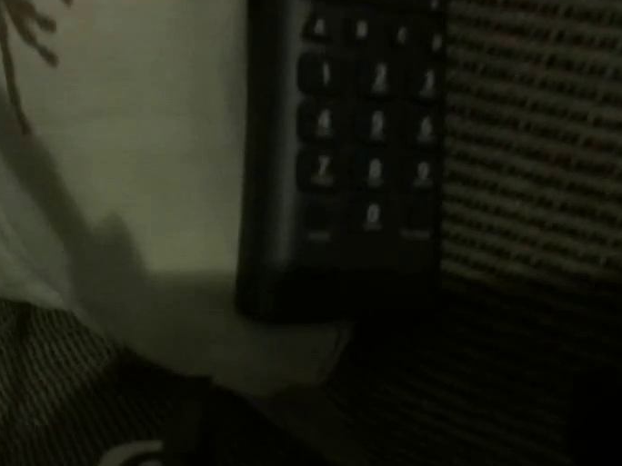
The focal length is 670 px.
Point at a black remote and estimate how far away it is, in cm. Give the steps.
Pixel: (359, 153)
Endpoints: (244, 150), (443, 159)
Apparent size = sqrt((443 - 244)^2 + (159 - 150)^2) = 199 px
Real size: about 5.0 cm
Depth = focal length * real size / apparent size = 670 * 5.0 / 199 = 16.8 cm
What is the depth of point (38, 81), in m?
0.16
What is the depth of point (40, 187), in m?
0.18
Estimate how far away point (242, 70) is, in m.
0.15
